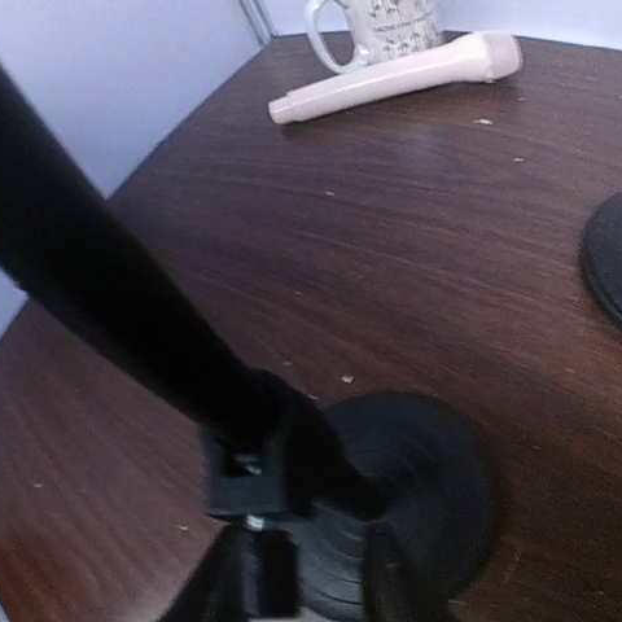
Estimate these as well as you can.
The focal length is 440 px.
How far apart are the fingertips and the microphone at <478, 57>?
Approximately 37.4 centimeters.
